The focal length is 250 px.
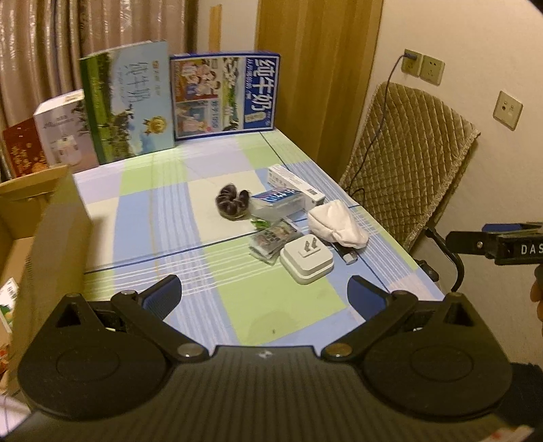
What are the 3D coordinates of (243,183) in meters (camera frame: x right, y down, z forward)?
(-0.046, -0.067, 0.513)

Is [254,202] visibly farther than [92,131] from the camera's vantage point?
No

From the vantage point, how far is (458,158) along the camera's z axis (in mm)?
582

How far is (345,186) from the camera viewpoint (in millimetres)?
1035

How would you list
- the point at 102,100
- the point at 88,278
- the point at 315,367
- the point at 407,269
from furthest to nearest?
the point at 102,100
the point at 407,269
the point at 88,278
the point at 315,367

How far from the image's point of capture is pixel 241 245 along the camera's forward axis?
39.1cm

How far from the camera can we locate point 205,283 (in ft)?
1.094

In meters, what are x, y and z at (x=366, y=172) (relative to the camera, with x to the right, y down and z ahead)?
(0.397, -0.171, 0.940)

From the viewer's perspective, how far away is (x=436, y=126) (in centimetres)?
63.3

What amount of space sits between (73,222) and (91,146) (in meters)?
0.283

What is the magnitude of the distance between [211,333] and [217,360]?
253mm

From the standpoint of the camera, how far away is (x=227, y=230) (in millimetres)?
414

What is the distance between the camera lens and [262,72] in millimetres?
589

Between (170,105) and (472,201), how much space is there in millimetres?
940

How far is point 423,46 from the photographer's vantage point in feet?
1.972

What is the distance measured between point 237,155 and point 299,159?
15.0cm

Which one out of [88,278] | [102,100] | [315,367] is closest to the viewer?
[315,367]

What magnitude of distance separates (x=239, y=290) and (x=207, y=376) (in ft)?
0.949

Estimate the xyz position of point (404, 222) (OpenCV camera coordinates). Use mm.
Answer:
(497, 22, 817)

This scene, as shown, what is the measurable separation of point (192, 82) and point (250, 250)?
44.0 cm

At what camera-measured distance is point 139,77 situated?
1.461ft

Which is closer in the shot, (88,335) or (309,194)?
(88,335)

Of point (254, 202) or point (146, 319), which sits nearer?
point (146, 319)
